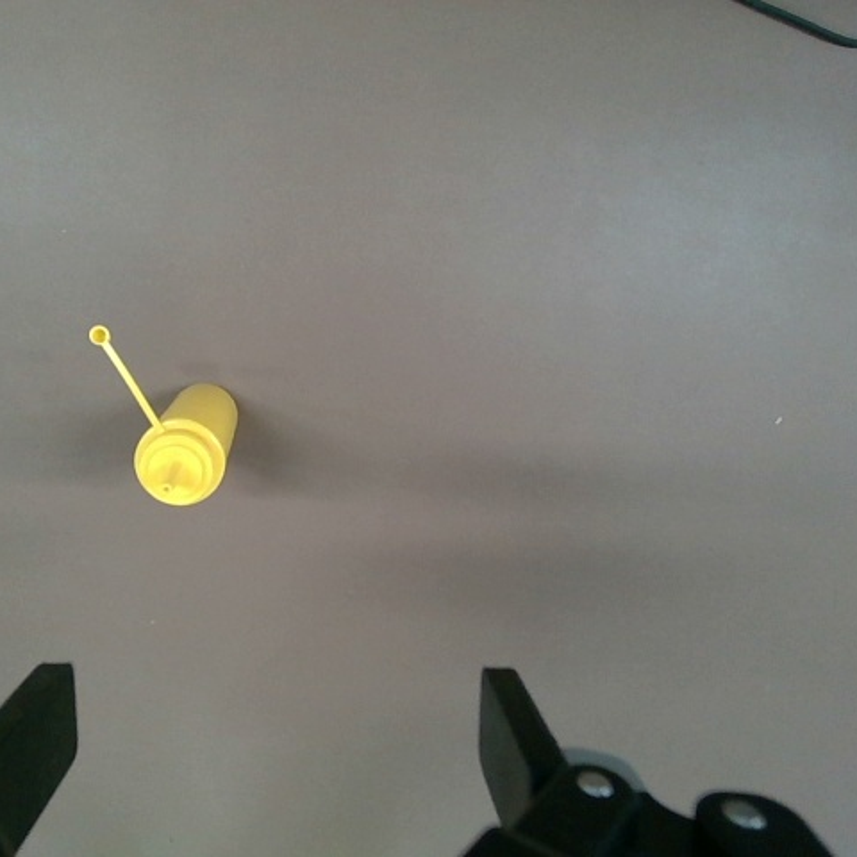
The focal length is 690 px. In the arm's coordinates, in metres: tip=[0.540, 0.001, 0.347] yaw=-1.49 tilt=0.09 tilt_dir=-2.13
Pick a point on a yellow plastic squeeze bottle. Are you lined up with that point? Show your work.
Yellow plastic squeeze bottle: at (184, 447)
Going straight down, the gripper lands at: (275, 432)
Gap right in the image ≈ -0.047 m
Gap up in the image ≈ 0.019 m (measured in the arm's xy plane; from this camera angle, the point appears below the landing spot)
Image right, in the arm's axes = (cos(yaw), sin(yaw)) = (cos(-1.49), sin(-1.49)) = (0.081, -0.997)
Image up, in the arm's axes = (-sin(yaw), cos(yaw)) = (0.997, 0.081)
Move = gap right · image right + gap up · image up = -0.047 · (0.081, -0.997) + 0.019 · (0.997, 0.081) = (0.015, 0.048) m
New position = tip + move = (0.540, 0.001) + (0.015, 0.048) = (0.555, 0.049) m
Length of the move = √(0.015² + 0.048²) = 0.050 m
Lined up (within 0.02 m)? 0.050 ≥ 0.02, so no
